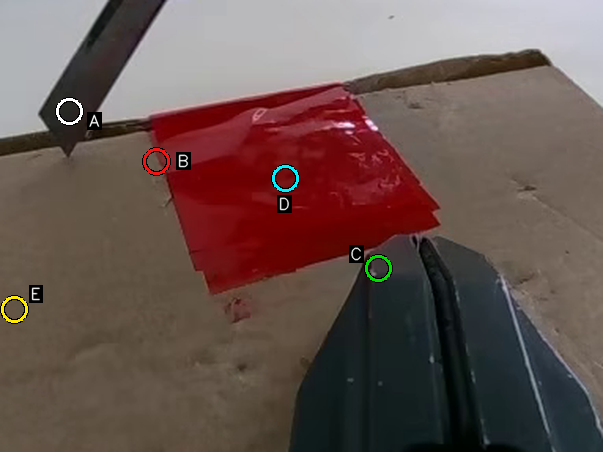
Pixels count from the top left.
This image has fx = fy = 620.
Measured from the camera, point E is 10.6 cm away.
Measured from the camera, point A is 13.4 cm away.
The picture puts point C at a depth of 8.6 cm.
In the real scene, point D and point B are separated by 2.7 cm, point to point.
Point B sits 13.2 cm from the camera.
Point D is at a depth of 12.6 cm.
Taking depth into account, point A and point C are 8.1 cm apart.
